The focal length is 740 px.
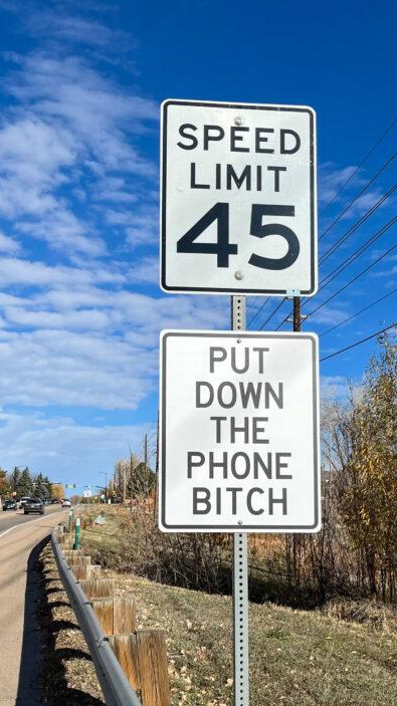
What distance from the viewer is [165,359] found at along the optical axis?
2659mm

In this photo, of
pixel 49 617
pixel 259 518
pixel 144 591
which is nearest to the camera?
pixel 259 518

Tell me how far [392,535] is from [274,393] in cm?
1401

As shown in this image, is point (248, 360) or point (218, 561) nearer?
point (248, 360)

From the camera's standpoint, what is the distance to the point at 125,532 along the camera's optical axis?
21.9 meters

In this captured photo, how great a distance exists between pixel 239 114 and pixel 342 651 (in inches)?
278

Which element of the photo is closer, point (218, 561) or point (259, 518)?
point (259, 518)

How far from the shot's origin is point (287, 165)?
9.77 ft

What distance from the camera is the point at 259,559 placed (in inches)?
932

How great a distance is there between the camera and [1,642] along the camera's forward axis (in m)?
8.61

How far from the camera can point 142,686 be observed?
14.1ft

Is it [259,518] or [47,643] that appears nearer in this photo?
[259,518]

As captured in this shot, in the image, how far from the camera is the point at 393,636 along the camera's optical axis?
35.4ft

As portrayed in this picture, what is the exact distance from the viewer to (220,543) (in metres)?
21.4

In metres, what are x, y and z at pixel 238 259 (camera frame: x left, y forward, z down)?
(-0.15, 2.88, -0.35)

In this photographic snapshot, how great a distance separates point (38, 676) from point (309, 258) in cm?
573

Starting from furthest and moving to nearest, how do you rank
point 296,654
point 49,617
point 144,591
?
point 144,591, point 49,617, point 296,654

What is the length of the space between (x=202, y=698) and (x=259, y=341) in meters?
4.54

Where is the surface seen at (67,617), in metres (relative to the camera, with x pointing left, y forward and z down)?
(1.77, 9.74, 3.58)

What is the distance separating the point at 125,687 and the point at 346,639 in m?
6.35

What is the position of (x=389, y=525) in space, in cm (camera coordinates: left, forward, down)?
(-407, 1558, 368)

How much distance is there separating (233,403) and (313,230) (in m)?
0.77

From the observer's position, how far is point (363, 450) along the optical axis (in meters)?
15.6
